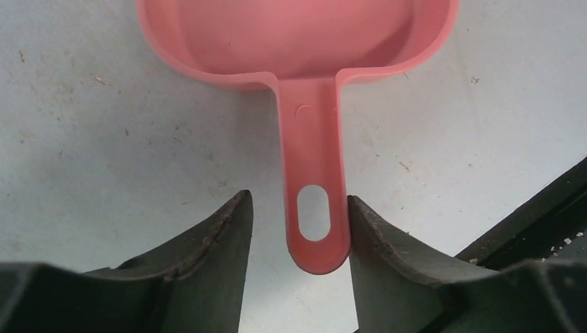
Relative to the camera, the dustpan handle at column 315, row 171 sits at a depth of 0.129 m.
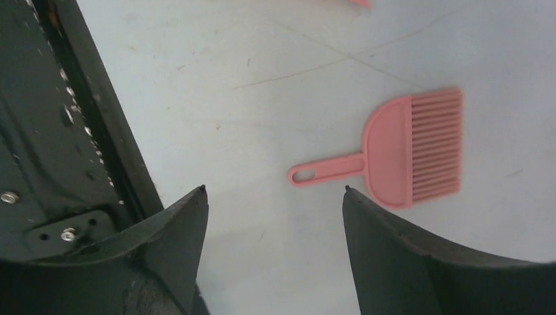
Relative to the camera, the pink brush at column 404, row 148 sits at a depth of 0.309 m.
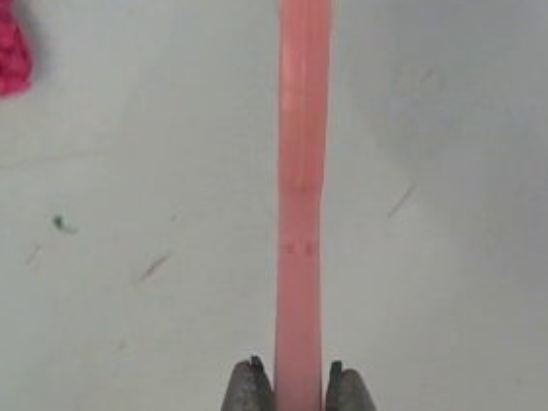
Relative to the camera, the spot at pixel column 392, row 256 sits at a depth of 0.457 m.
